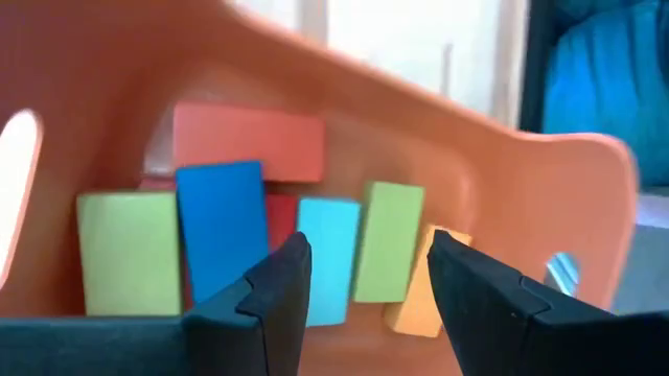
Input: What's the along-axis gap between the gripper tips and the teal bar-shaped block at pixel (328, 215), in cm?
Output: Approx. 3.6 centimeters.
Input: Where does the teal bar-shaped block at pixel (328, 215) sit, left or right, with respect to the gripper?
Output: Hmm, left.
